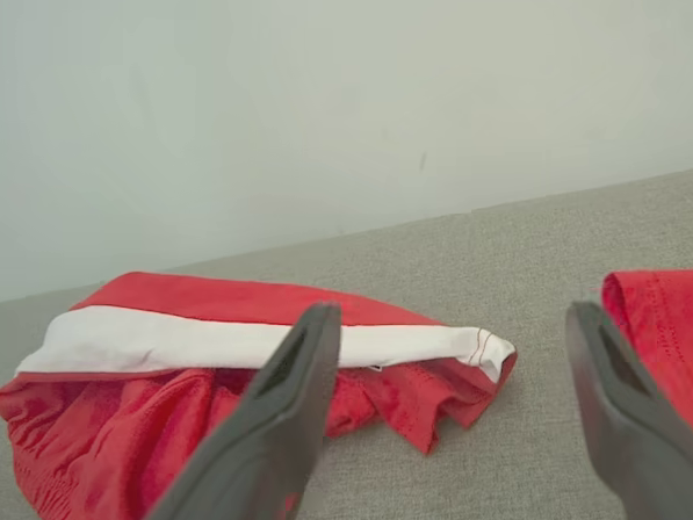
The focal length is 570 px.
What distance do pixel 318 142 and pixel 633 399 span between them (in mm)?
558

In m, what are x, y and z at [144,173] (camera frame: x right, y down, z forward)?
(-0.214, -0.094, 0.671)

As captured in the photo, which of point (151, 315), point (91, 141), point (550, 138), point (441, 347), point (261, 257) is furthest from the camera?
point (91, 141)

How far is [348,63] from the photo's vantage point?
1.849ft

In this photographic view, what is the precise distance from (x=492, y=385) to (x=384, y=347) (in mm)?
49

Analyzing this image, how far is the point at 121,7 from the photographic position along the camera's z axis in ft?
1.916

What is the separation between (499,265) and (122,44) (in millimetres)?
450

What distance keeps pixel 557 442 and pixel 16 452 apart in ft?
0.838

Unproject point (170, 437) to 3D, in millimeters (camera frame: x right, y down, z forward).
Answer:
(-70, 72, 250)

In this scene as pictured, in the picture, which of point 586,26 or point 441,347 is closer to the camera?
point 441,347

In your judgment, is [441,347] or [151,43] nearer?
[441,347]

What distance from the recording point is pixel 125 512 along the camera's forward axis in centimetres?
23.1

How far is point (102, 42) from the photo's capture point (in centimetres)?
60.6

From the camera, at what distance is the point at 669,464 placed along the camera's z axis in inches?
2.69

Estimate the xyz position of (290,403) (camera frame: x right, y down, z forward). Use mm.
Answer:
(-8, 21, 85)

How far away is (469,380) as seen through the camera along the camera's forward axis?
0.242 meters

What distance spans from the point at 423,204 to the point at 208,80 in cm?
24.9

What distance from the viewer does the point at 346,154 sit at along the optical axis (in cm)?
61.3

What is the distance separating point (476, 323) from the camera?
0.312m

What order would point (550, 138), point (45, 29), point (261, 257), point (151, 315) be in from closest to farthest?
1. point (151, 315)
2. point (261, 257)
3. point (550, 138)
4. point (45, 29)

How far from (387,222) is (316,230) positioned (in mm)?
82

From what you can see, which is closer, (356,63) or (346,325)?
(346,325)

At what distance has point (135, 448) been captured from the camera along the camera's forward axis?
241 mm
